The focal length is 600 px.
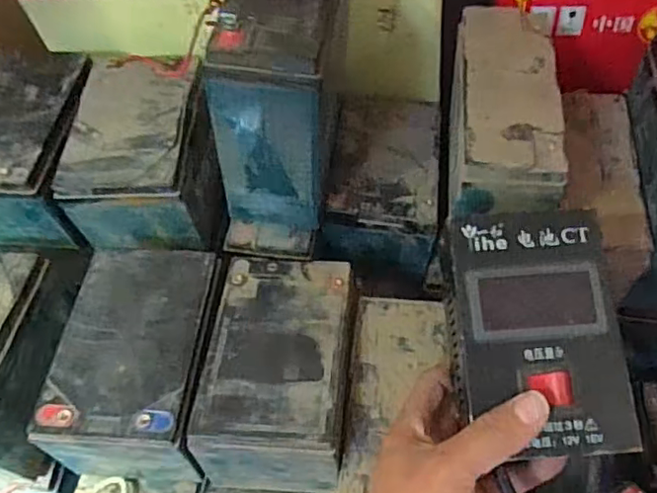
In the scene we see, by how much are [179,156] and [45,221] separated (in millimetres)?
132

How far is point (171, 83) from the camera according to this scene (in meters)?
0.509

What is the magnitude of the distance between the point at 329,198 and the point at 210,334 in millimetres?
150

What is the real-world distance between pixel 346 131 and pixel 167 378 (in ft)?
0.868

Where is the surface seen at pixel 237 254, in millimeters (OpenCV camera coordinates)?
(-73, 6, 487)

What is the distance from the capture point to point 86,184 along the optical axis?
1.544 ft

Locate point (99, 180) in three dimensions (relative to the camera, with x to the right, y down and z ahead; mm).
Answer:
(-175, -51, 471)

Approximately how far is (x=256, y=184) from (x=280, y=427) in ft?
0.599

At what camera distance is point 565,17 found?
1.704 ft

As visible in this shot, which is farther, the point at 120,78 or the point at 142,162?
the point at 120,78

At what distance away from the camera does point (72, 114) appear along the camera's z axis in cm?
50.8

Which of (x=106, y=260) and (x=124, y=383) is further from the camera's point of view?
(x=106, y=260)

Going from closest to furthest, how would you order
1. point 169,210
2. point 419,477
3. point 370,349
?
point 419,477 < point 370,349 < point 169,210

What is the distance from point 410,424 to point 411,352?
89mm

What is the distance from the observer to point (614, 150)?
0.497 m

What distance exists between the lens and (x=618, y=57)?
529 mm

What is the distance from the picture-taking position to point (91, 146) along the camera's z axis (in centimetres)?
48.7

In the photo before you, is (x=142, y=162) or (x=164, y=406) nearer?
(x=164, y=406)

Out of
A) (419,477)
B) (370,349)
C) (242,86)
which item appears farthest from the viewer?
(370,349)

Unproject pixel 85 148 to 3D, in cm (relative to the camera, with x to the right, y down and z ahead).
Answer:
(-19.1, -7.7, 48.7)

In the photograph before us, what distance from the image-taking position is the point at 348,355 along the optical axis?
0.449m

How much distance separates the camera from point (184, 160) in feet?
1.591

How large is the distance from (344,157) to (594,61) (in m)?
0.250
